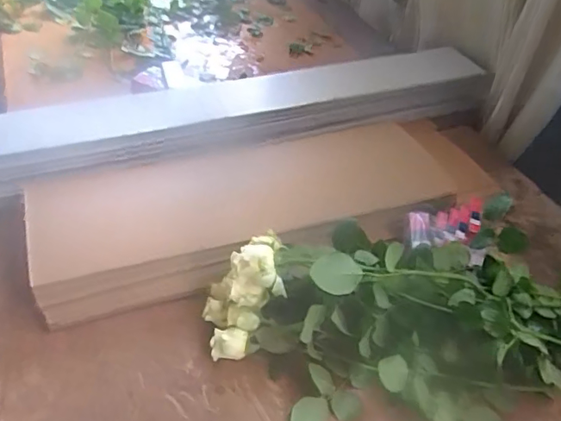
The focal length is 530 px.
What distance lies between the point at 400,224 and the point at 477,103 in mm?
441

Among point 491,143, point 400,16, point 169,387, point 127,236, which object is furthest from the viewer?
point 400,16

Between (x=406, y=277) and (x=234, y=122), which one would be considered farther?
(x=234, y=122)

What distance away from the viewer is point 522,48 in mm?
1056

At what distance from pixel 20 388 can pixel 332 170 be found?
0.547m

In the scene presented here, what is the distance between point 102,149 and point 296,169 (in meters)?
0.316

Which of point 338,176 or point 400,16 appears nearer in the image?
point 338,176

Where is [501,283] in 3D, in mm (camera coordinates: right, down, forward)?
(294, 97, 707)

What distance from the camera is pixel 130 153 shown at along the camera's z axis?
2.823 feet

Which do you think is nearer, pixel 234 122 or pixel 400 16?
pixel 234 122

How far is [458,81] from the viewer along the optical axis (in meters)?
1.099

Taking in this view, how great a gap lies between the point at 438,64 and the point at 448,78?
42 mm

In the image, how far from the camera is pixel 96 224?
820 mm

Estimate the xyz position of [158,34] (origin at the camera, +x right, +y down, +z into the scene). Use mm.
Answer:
(-287, -413, 1248)

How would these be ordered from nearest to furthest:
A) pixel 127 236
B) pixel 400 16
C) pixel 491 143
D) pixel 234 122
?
pixel 127 236, pixel 234 122, pixel 491 143, pixel 400 16

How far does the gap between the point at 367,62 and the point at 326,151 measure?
0.316 m

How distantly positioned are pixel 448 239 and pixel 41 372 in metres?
0.577

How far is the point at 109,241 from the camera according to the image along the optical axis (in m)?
0.815

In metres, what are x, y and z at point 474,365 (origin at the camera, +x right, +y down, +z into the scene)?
(0.238, 0.190, 0.653)

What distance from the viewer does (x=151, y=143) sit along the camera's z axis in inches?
34.08

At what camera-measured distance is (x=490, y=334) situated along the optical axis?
65.4 cm

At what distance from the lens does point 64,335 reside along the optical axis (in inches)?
26.61

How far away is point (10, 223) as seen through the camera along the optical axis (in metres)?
0.760
